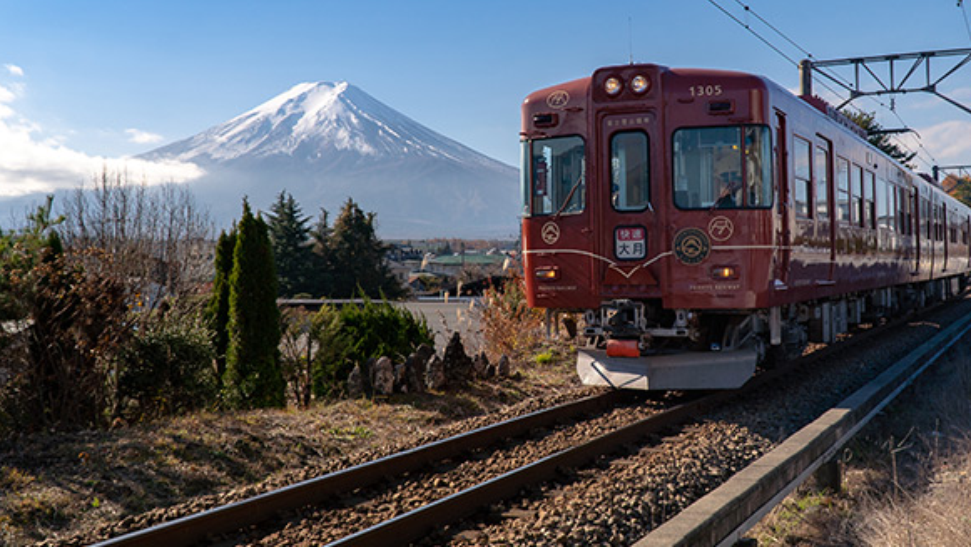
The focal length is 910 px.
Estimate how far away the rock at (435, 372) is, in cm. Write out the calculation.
Endpoints: (435, 354), (435, 390)
Physical size: about 38.6 cm
Size in the image = 390 - 354 = 36 px
Depth = focal length * physical size / size in the image = 910 * 38.6 / 36 = 975.7 cm
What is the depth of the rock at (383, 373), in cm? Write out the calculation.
Endpoints: (381, 356), (385, 396)
Physical size: about 39.9 cm
Size in the image = sqrt((385 - 381)^2 + (396 - 356)^2) = 40 px
Depth = focal length * physical size / size in the image = 910 * 39.9 / 40 = 907.7 cm
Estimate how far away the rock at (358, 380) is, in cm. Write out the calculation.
Endpoints: (358, 362), (358, 398)
Physical size: about 36.9 cm
Size in the image = 398 - 362 = 36 px
Depth = focal length * physical size / size in the image = 910 * 36.9 / 36 = 932.8 cm
